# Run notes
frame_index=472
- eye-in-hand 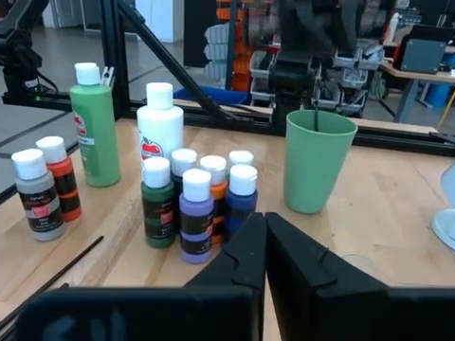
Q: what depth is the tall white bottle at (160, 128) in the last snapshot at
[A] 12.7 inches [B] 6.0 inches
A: [A]
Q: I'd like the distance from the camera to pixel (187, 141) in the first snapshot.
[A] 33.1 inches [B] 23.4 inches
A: [B]
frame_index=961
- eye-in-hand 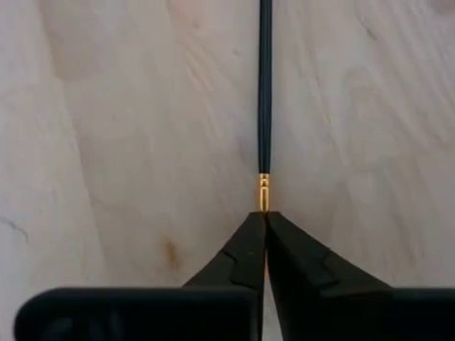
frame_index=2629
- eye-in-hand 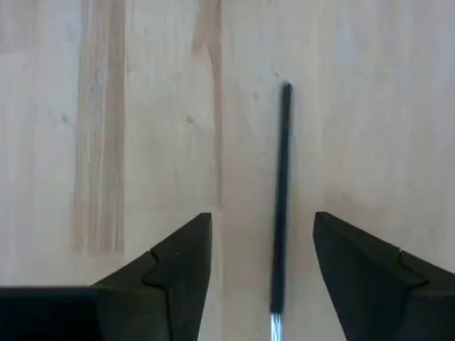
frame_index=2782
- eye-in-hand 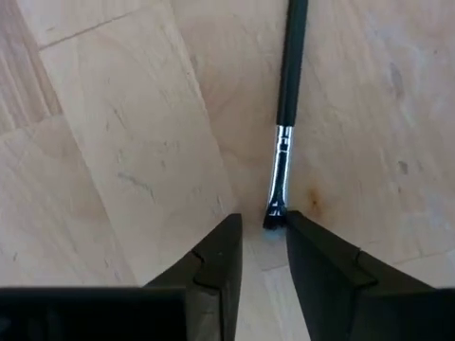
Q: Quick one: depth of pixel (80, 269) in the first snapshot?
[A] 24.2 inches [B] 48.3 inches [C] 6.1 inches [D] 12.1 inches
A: [D]
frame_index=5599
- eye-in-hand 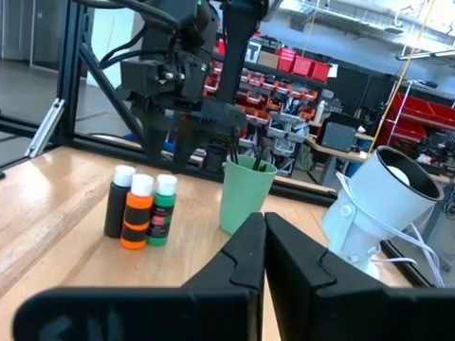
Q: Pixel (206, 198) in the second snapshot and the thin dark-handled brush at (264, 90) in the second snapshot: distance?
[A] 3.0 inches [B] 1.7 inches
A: [B]
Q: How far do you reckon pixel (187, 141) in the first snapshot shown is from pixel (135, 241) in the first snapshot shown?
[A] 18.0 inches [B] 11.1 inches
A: [B]
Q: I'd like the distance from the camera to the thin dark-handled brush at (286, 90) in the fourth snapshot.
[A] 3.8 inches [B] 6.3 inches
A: [A]
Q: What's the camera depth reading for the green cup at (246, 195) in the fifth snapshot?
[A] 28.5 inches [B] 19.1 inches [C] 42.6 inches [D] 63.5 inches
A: [B]
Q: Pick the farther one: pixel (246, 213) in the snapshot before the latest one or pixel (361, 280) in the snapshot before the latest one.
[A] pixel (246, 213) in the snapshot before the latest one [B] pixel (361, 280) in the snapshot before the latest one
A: [A]
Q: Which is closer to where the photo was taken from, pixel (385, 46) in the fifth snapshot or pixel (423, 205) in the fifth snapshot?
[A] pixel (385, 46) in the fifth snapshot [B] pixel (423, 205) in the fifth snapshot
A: [B]
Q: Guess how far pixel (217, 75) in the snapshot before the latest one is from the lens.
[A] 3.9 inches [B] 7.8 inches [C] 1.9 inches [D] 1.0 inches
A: [A]
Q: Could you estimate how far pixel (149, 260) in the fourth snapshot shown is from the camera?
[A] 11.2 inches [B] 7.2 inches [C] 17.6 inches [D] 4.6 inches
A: [D]
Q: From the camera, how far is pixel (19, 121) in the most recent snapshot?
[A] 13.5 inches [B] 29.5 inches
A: [B]
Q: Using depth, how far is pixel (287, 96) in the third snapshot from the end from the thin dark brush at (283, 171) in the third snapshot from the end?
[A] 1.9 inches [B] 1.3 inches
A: [B]
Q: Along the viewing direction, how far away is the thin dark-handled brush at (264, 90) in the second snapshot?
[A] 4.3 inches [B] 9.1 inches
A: [A]
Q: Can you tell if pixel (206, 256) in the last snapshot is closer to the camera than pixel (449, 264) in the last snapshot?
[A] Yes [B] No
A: [A]
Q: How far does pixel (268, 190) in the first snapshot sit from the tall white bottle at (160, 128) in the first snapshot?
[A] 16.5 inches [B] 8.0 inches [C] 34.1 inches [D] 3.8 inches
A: [B]
